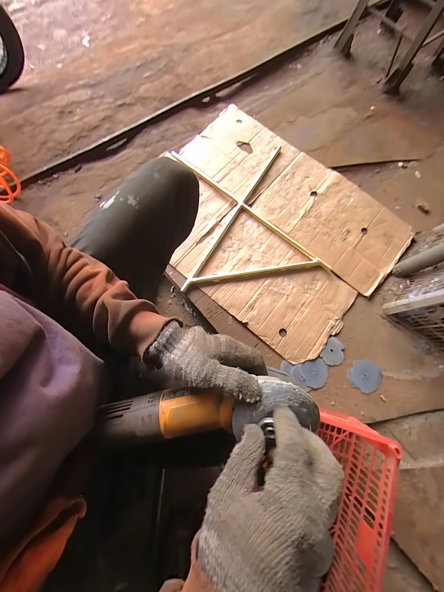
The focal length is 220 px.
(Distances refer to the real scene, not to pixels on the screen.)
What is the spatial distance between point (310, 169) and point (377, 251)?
1.212 ft

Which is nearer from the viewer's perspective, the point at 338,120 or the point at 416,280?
the point at 416,280

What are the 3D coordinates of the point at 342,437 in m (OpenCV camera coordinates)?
(0.316, 0.373, 0.575)

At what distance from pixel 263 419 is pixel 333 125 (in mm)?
1052

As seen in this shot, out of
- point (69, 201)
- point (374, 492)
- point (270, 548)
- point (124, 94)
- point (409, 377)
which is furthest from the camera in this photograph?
point (124, 94)

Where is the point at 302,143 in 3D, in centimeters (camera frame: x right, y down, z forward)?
(30.1, -57.1, 82.2)

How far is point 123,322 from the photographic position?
275 millimetres

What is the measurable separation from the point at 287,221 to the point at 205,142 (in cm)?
40.9

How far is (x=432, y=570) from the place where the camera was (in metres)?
0.514

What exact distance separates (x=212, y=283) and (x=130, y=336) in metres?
0.409

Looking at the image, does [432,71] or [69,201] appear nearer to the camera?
[69,201]

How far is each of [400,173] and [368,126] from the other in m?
0.228

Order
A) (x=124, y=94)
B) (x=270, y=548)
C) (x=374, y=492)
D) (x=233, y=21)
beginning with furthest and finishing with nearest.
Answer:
(x=233, y=21)
(x=124, y=94)
(x=374, y=492)
(x=270, y=548)

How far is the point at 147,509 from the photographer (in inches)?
20.54

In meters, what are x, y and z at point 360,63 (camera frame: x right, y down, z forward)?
(0.568, -0.952, 0.896)

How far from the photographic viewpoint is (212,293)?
26.13 inches

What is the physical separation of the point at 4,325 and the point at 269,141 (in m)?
0.944

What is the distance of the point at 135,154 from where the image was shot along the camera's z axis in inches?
30.81

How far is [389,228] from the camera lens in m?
0.743

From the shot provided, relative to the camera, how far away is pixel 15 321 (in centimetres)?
15.8

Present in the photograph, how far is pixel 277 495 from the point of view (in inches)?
6.63

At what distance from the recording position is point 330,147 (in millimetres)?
814

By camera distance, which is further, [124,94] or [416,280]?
[124,94]
